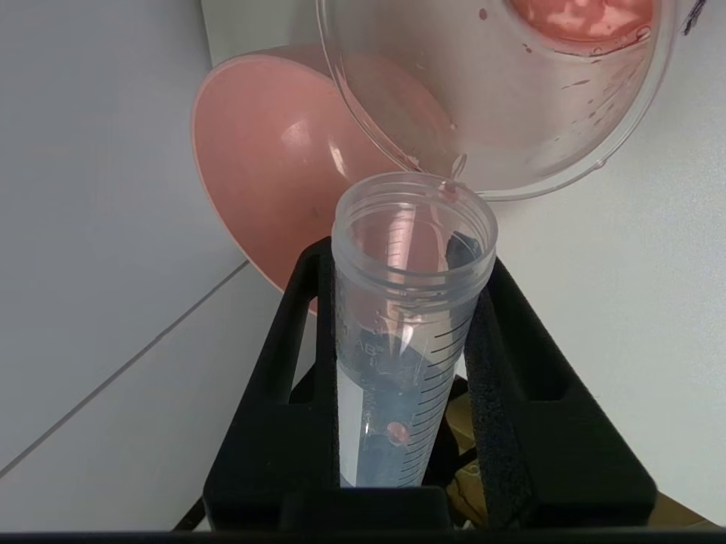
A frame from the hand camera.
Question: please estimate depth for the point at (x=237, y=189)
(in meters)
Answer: 0.280 m from the camera.

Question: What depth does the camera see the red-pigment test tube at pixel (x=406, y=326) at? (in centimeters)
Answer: It's roughly 10.2 cm from the lens.

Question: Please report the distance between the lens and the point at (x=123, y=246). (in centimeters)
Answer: 32.6 cm or so.

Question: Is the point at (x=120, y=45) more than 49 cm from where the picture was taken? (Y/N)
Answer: N

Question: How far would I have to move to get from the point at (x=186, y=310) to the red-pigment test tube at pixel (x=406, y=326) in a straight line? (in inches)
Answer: About 14.0 in, straight-line.

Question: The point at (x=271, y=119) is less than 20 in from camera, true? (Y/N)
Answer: Y

